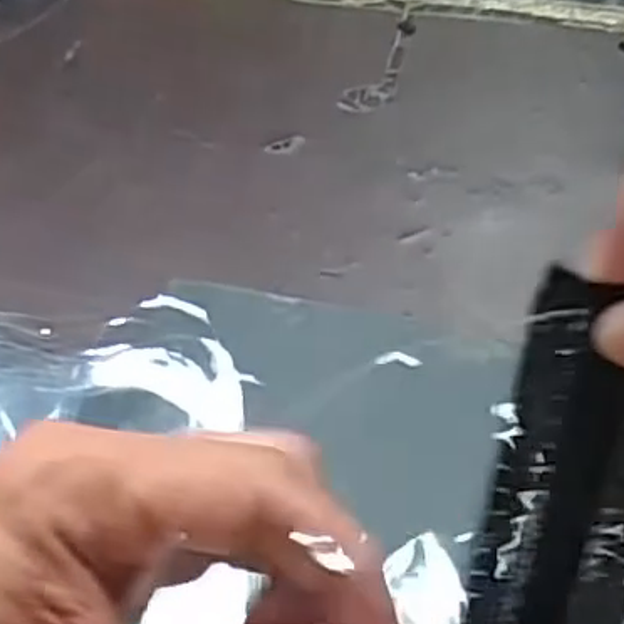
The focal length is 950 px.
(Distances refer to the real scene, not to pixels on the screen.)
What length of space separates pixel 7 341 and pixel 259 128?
31.1 cm

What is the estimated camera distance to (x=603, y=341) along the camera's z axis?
16.9cm

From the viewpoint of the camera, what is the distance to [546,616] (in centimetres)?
18.3

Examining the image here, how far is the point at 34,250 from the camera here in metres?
0.755

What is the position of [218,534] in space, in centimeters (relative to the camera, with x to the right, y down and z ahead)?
(-1.8, 4.3, 18.2)

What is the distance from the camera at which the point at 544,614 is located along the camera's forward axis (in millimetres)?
182

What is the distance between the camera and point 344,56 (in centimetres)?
87.0

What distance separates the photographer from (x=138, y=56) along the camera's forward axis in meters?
0.857

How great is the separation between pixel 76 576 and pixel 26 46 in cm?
78.8

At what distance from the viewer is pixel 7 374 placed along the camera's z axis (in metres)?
0.607

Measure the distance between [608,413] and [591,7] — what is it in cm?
84.4

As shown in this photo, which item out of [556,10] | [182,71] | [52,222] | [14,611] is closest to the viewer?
[14,611]

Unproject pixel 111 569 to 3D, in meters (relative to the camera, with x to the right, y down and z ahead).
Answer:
(-0.039, 0.049, 0.181)

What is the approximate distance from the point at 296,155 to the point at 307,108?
51mm

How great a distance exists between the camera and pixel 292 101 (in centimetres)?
82.5

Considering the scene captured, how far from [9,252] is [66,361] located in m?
0.170

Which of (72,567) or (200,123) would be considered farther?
(200,123)

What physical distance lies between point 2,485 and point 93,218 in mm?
621

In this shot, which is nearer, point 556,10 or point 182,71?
point 182,71

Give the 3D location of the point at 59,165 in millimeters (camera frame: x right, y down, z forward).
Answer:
(-215, -125, 794)

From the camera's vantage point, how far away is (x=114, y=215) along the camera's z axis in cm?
77.9

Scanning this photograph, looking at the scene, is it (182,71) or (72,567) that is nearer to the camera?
(72,567)

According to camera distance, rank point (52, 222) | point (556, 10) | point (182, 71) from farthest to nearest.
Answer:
point (556, 10)
point (182, 71)
point (52, 222)
